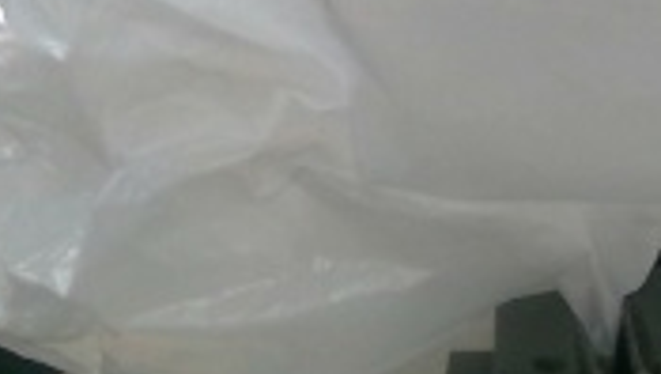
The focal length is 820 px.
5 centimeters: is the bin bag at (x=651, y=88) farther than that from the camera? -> Yes
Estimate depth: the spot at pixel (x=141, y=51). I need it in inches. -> The camera is 4.8 inches from the spot at pixel (x=141, y=51).
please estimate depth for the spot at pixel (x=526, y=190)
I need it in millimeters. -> Its depth is about 110 millimeters.
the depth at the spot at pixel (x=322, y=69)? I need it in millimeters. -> It's 114 millimeters away.
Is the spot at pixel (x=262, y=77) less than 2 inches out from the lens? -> No
